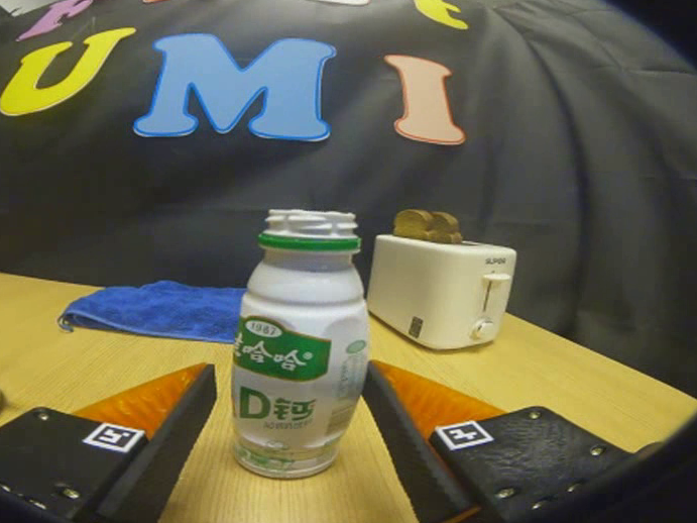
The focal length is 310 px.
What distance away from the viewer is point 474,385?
30.2 cm

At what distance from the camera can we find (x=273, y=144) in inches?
19.99

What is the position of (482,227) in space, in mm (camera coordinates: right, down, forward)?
(336, -91, 682)

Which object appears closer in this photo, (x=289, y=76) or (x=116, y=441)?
(x=116, y=441)

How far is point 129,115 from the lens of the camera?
1.314 ft

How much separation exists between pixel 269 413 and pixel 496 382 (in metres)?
0.302

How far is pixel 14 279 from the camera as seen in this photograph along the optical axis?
1.151 feet

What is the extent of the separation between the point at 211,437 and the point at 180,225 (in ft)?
1.466

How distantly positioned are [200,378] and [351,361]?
0.230ft

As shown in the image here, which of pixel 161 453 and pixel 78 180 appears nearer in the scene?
pixel 161 453

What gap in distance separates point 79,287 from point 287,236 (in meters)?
0.586

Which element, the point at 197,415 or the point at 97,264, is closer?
the point at 197,415

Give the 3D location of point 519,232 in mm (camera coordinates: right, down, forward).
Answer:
(474, -86, 703)

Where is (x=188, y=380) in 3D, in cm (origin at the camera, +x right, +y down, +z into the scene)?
(-7.0, 6.2, 11.5)

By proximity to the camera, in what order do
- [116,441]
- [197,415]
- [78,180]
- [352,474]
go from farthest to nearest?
[78,180] > [352,474] > [197,415] > [116,441]

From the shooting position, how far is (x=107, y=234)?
44.9cm

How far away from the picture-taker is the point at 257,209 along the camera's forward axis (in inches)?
20.79

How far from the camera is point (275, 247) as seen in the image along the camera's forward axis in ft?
0.399

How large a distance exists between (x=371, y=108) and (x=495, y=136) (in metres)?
0.356

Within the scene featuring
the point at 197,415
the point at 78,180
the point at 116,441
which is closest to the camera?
the point at 116,441

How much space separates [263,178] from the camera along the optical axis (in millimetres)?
518

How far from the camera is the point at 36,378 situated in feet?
0.470

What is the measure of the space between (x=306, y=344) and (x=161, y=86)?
0.604 metres
